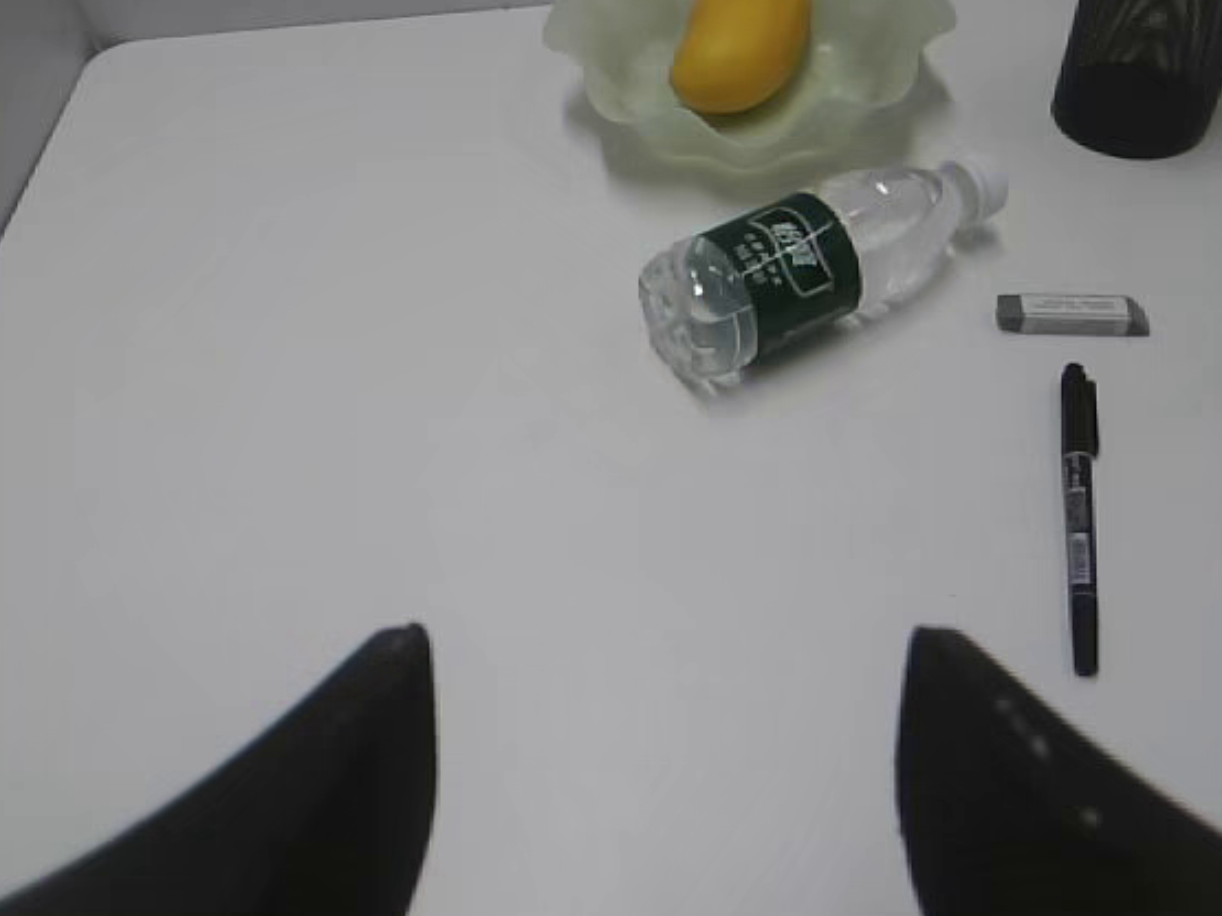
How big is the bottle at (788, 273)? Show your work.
Actual size ≈ 18.2 cm
Opposite edges: (649, 332), (1007, 183)
Size in pixels = √((1007 − 649)² + (332 − 183)²) = 388 px
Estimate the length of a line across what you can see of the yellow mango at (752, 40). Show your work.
Actual size ≈ 6.4 cm
Opposite edges: (689, 18), (801, 58)
Size in pixels = √((801 − 689)² + (58 − 18)²) = 119 px
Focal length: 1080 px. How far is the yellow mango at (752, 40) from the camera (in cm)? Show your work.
Distance from the camera = focal length × actual size / size in pixels = 1080 × 6.4 / 119 = 58.1 cm
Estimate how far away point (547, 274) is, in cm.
51.9
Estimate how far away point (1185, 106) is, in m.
0.527
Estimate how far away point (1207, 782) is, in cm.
34.4
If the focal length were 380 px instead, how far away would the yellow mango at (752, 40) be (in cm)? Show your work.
Distance from the camera = focal length × actual size / size in pixels = 380 × 6.4 / 119 = 20.4 cm
